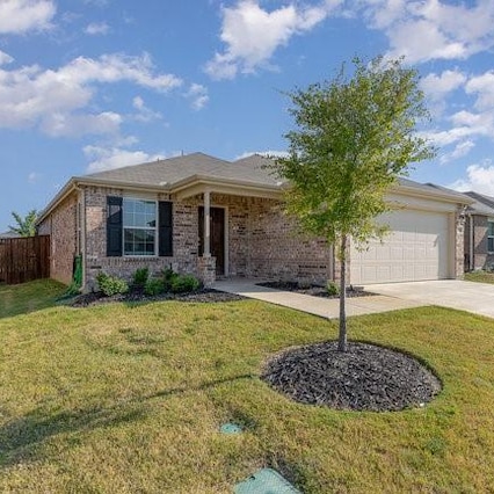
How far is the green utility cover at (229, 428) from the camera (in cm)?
348.9
